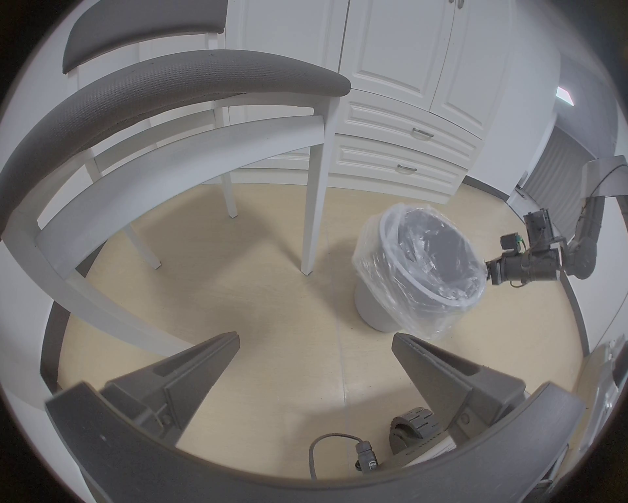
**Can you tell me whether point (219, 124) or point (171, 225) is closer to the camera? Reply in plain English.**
Of the two, point (219, 124) and point (171, 225), the one nearest the camera is point (219, 124).

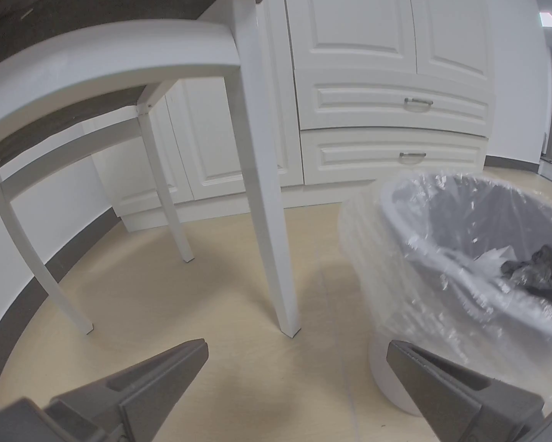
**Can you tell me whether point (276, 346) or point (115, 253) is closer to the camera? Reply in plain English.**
Of the two, point (276, 346) and point (115, 253), the one nearest the camera is point (276, 346).

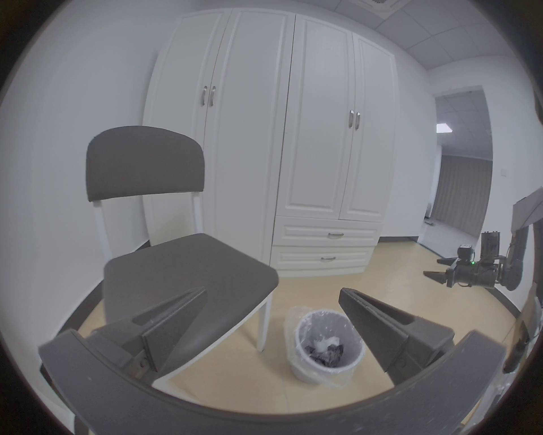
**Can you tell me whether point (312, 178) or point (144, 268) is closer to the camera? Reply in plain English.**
Of the two, point (312, 178) and point (144, 268), the one nearest the camera is point (144, 268).

